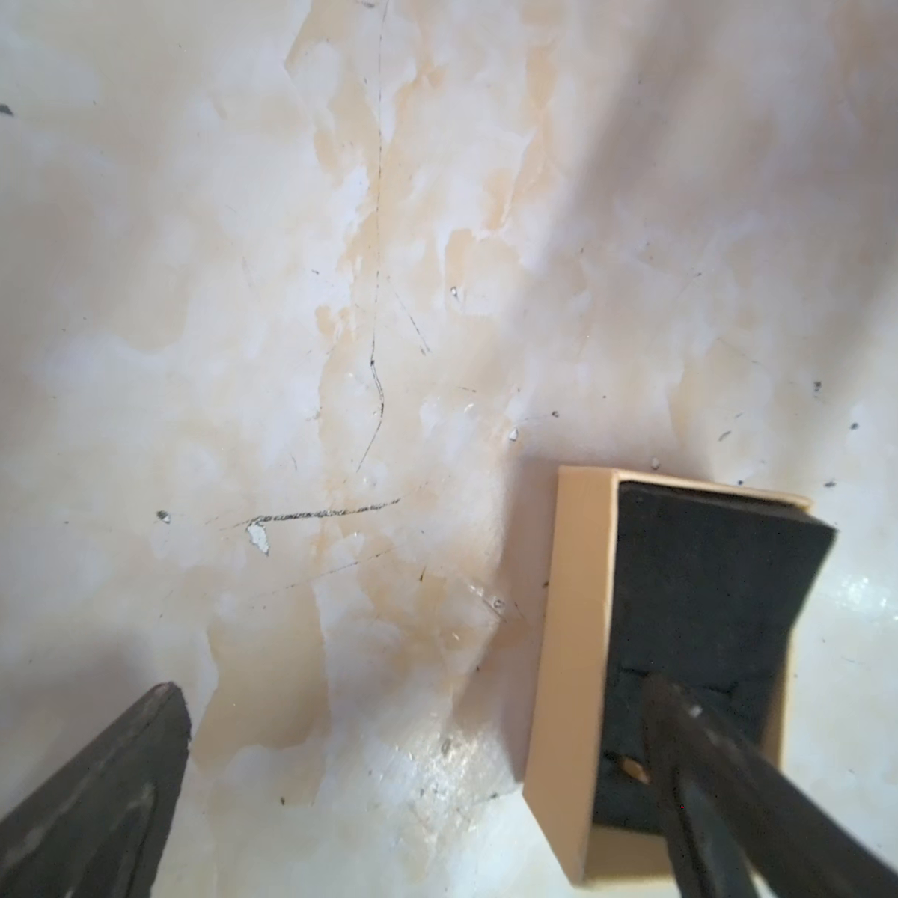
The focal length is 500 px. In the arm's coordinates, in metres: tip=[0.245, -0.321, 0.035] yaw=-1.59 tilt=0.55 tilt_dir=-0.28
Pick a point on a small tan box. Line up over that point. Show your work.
Small tan box: pixel (601, 855)
Going straight down, the gripper lands at: (394, 661)
Error right in the image ≈ 0.041 m
Error up in the image ≈ -0.032 m
Image right, in the arm's axes = (cos(yaw), sin(yaw)) = (cos(-1.59), sin(-1.59)) = (-0.019, -1.000)
Image up, in the arm's axes = (-sin(yaw), cos(yaw)) = (1.000, -0.019)
Move = error right * image right + error up * image up = 0.041 * (-0.019, -1.000) + (-0.032) * (1.000, -0.019) = (-0.033, -0.040) m
New position = tip + move = (0.245, -0.321) + (-0.033, -0.040) = (0.212, -0.361) m
Length of the move = sqrt((-0.033)^2 + (-0.040)^2) = 0.052 m
Lined up before moving (within 0.02 m)? 0.052 >= 0.02, so no
